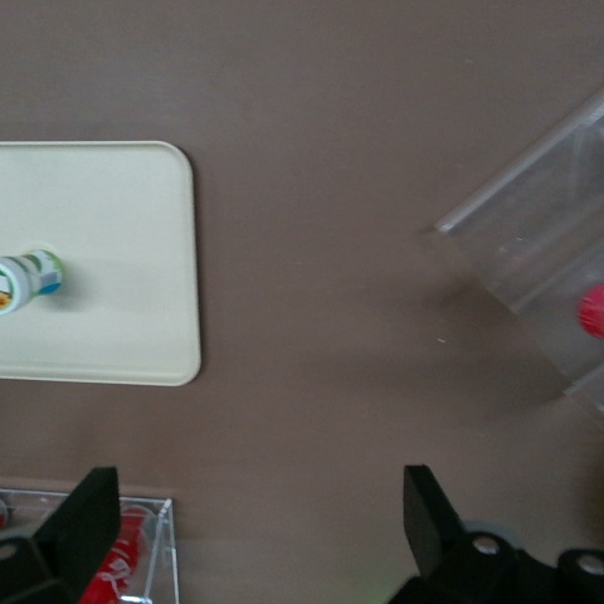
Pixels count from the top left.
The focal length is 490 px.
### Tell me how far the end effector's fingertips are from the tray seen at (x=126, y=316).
roughly 43.3 cm

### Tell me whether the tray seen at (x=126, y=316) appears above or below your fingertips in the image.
above

